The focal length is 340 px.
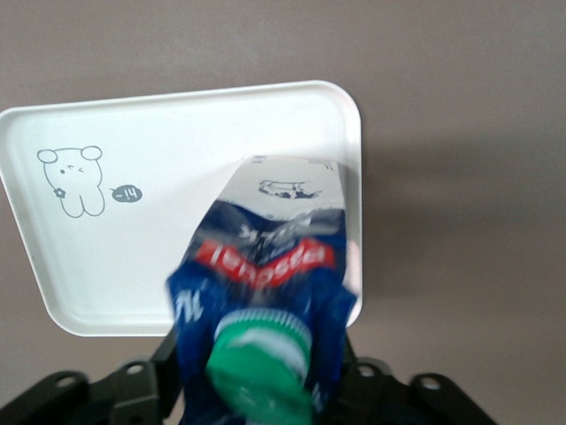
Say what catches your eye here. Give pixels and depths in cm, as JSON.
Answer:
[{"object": "green cap", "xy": [261, 354], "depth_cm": 8.9}]

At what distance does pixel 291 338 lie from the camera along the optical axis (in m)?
0.092

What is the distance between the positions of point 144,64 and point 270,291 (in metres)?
0.243

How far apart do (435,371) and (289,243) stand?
0.300 metres

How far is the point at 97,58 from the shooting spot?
269 mm

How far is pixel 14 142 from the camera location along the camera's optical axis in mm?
288

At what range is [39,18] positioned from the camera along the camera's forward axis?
0.263 meters

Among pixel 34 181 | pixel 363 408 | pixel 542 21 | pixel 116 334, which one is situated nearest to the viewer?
pixel 363 408

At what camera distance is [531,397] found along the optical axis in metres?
0.332

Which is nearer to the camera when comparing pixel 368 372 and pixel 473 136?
pixel 368 372

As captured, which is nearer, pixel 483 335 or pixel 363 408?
pixel 363 408

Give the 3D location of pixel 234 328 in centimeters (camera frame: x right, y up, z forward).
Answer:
(-1.4, -3.1, 9.3)

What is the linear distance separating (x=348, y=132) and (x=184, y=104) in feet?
0.430

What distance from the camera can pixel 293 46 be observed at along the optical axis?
25.6 centimetres

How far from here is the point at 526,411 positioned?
1.106 ft

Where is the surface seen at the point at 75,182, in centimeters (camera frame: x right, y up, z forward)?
(-18.5, 2.7, 29.9)

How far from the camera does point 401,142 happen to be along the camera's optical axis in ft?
0.888

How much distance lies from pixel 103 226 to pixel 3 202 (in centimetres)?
9.6
